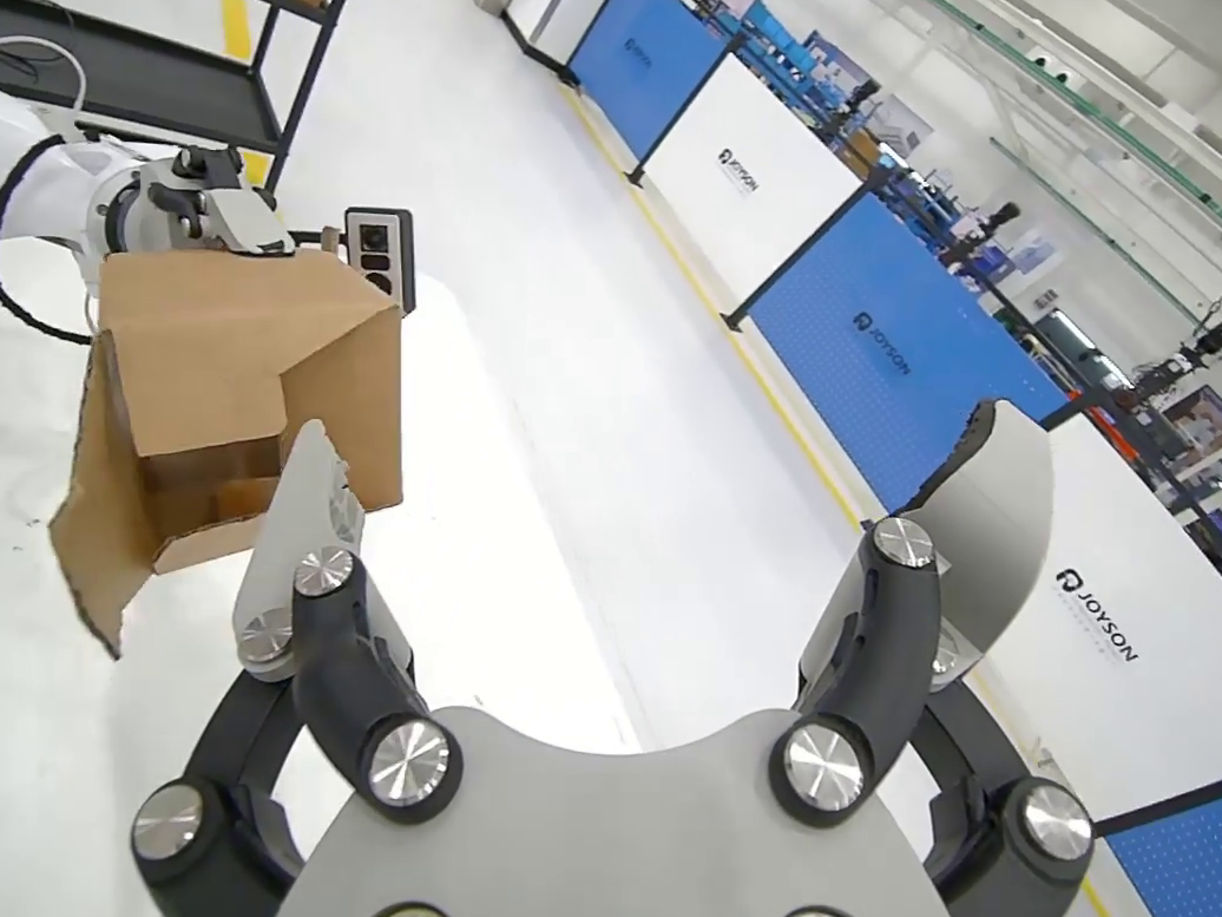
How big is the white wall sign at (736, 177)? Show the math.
Physical size ≈ 82.6 cm
Edges: (685, 229), (797, 117)
Size in pixels = √((797 − 685)² + (229 − 117)²) = 158 px
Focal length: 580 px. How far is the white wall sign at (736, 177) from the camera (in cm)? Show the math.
Depth = focal length × physical size / size in pixels = 580 × 82.6 / 158 = 303.2 cm
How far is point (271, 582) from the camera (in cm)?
9.0
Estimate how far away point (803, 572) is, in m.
2.109
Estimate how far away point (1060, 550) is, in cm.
225.8
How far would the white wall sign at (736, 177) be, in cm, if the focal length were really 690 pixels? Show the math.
Depth = focal length × physical size / size in pixels = 690 × 82.6 / 158 = 360.7 cm
